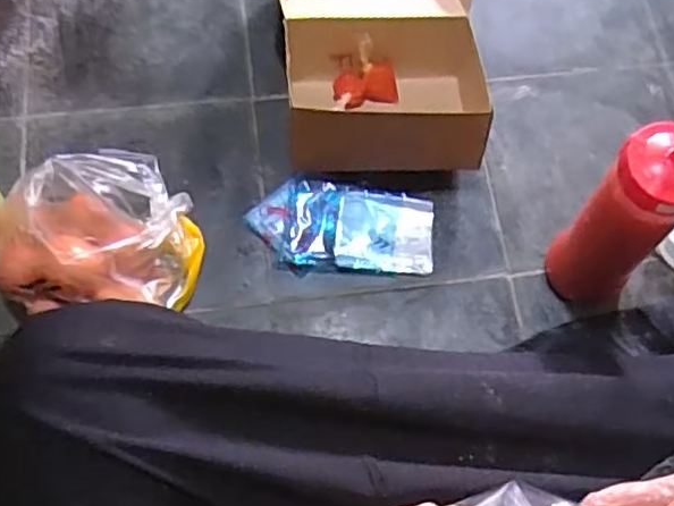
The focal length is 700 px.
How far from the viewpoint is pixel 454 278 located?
1.918 ft

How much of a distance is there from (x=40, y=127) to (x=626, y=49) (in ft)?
1.80

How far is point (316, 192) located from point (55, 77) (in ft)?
0.86

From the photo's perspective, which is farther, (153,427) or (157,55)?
(157,55)

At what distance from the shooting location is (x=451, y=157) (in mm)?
608

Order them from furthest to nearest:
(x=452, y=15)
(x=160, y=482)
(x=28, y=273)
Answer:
(x=452, y=15), (x=28, y=273), (x=160, y=482)

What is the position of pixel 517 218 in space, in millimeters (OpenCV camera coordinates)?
(159, -29, 609)

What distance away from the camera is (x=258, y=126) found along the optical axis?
644 millimetres

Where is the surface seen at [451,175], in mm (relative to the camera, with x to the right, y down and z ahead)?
(100, -66, 611)

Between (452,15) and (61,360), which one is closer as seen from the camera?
(61,360)

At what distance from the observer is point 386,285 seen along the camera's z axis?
1.902 ft

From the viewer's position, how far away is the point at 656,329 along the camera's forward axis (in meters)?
0.54

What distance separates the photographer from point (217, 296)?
57.0cm

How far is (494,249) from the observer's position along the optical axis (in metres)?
0.60

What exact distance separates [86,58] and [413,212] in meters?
0.33

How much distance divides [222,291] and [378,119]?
195 millimetres

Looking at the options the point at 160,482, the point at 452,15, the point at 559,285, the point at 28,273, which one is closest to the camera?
the point at 160,482

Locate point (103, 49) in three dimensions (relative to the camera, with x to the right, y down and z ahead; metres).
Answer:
(-0.212, -0.184, 0.670)

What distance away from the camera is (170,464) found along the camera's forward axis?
340 mm

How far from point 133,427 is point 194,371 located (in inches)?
1.67

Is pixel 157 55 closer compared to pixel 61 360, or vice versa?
pixel 61 360

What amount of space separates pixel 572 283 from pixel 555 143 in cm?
15.0

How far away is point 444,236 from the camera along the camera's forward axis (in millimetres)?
597
